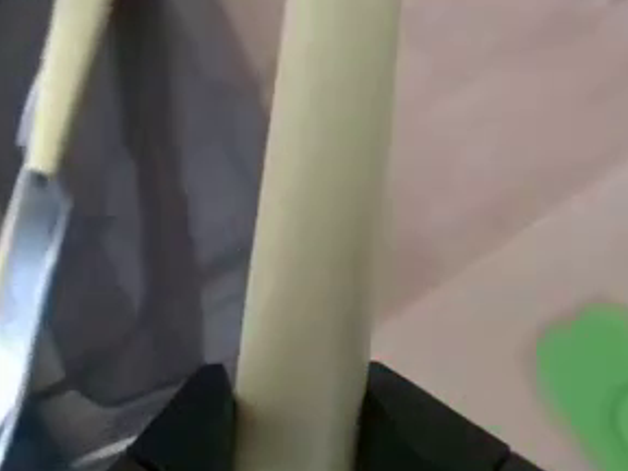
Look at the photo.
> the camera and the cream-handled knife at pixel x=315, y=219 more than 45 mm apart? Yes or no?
yes
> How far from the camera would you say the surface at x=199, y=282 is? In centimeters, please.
About 25.7 cm from the camera.
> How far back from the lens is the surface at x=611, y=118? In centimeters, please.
It's about 21.2 cm away.
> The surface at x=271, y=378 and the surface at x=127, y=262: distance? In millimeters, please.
Approximately 187 mm.
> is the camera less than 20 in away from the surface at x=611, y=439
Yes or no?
yes
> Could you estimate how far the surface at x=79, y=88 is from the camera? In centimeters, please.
Close to 22.0 cm.
